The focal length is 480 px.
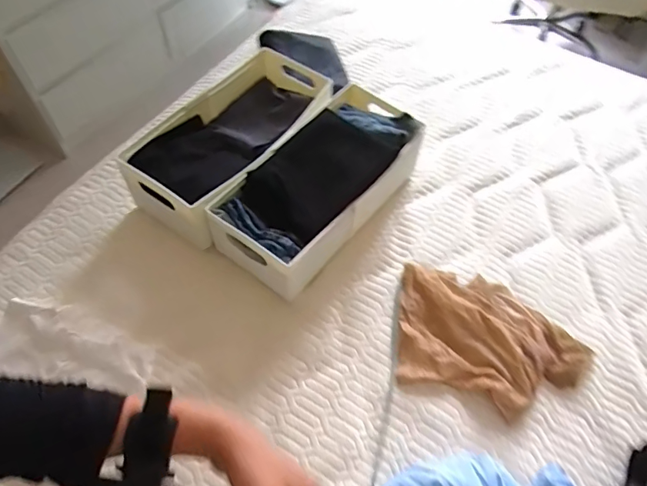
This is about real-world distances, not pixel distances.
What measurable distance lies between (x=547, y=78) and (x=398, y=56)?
0.411m

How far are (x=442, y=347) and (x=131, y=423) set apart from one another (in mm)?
591

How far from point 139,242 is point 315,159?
0.378 m

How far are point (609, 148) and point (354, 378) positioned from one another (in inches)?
33.87

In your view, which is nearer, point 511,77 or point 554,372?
point 554,372

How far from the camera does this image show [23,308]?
33.36 inches

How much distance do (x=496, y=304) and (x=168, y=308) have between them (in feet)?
2.035

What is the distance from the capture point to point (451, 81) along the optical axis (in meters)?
1.267

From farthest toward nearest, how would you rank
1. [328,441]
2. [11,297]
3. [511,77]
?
1. [511,77]
2. [11,297]
3. [328,441]

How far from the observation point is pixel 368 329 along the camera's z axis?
88.2 centimetres

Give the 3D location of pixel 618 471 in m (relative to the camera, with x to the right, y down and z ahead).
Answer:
(0.469, 0.364, 0.767)

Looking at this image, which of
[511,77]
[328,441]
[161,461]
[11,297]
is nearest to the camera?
[161,461]

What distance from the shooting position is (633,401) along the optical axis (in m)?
0.829

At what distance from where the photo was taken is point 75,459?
14.93 inches

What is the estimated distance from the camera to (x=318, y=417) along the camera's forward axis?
0.799 metres

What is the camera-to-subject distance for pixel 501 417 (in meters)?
0.805

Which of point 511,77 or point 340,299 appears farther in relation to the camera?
point 511,77

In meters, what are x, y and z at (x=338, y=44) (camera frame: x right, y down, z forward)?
(0.043, -0.553, 1.341)

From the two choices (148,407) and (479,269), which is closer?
(148,407)

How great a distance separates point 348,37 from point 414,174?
0.560 meters

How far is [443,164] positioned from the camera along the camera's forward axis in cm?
111.6

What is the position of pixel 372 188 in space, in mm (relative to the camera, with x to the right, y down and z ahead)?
(91, -100, 890)

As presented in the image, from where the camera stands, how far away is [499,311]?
88.3 centimetres
